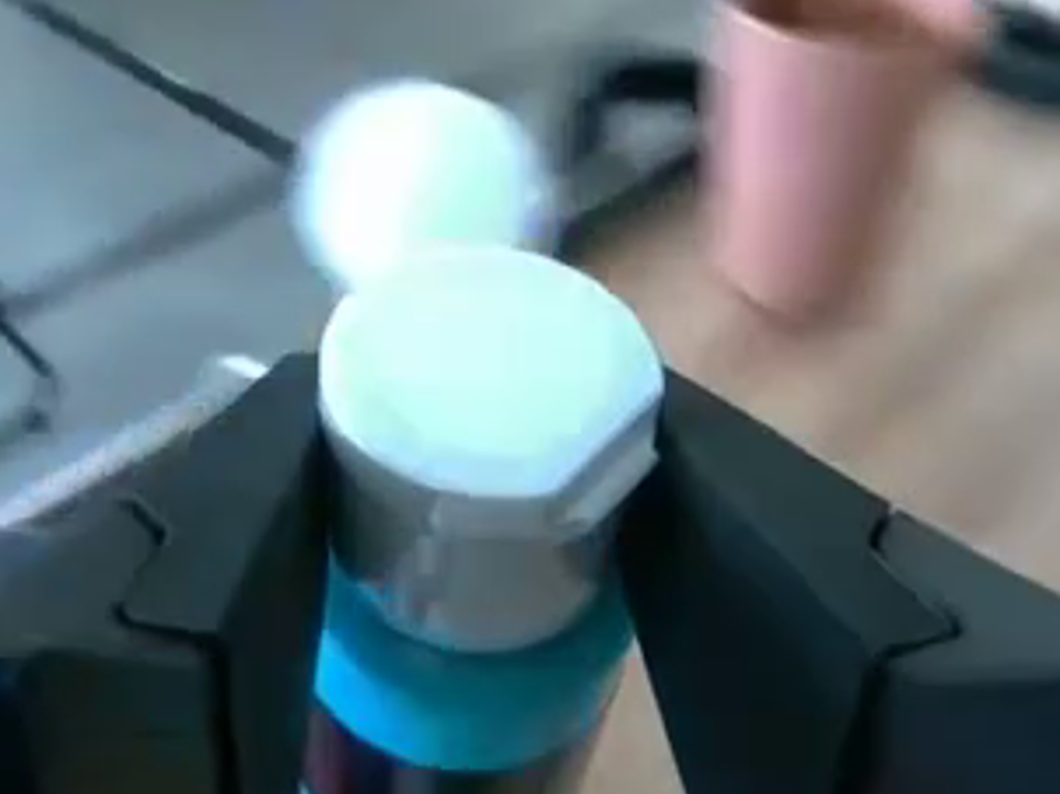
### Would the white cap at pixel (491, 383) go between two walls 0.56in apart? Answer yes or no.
No

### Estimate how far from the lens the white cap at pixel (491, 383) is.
8.9cm

